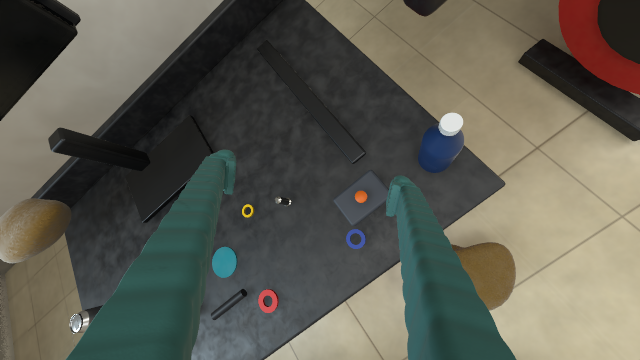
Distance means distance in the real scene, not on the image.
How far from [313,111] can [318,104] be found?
0.084ft

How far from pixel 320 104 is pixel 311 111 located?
3.4cm

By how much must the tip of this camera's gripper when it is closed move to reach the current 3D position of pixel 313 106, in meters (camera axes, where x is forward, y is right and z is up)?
(0.415, -0.011, 0.223)

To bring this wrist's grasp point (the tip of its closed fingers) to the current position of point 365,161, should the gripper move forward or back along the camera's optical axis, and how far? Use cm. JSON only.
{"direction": "forward", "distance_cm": 34.6}

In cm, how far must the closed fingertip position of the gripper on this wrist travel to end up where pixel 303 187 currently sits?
39.2

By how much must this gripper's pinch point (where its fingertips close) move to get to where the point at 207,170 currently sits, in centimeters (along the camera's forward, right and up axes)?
(-9.5, -9.0, 0.9)

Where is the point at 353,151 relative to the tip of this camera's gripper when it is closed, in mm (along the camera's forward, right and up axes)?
(347, 100, 79)

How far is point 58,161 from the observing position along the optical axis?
207.4 cm

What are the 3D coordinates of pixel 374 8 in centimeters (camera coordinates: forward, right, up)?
(173.7, 39.8, 125.3)

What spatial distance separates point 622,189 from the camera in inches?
44.18

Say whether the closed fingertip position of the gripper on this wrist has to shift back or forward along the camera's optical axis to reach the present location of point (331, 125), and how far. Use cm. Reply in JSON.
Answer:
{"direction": "forward", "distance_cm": 38.4}

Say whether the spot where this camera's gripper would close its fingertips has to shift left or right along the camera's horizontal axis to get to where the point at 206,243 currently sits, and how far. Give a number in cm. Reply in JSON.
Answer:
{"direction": "left", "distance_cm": 4.1}

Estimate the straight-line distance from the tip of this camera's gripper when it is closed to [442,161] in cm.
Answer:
31.6

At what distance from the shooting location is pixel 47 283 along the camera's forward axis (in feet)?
7.583

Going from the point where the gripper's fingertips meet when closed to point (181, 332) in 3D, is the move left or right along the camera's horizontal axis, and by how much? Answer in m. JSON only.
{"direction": "left", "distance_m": 0.027}

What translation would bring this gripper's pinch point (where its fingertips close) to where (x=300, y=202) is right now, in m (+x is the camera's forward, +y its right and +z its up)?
(0.384, -0.048, -0.064)

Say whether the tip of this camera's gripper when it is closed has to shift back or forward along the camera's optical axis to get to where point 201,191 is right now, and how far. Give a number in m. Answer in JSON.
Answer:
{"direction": "back", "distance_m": 0.148}

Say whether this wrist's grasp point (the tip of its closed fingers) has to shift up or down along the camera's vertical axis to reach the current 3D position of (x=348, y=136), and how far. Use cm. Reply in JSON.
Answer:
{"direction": "up", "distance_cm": 12.3}

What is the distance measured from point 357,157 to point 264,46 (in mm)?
531

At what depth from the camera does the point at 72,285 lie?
219.4cm
